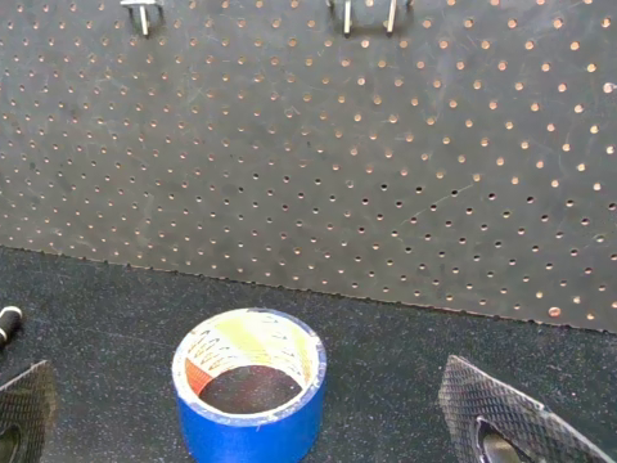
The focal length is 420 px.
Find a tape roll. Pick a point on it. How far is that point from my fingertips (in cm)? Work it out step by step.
Where the fingertips would meet: pixel (249, 365), depth ~ 9.9 cm
Tape roll: pixel (248, 336), depth ~ 28.5 cm
Ahead = object depth - fingertip depth = 28.5 - 9.9 = 18.6 cm
Right of the fingertips ~ 0.0 cm
Down from the fingertips ~ 3.8 cm
Total distance = sqrt(ahead**2 + right**2 + down**2) = sqrt(18.6**2 + 0.0**2 + 3.8**2) = 19.0 cm
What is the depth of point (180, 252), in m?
0.403
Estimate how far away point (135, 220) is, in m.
0.401
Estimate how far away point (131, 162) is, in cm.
37.6
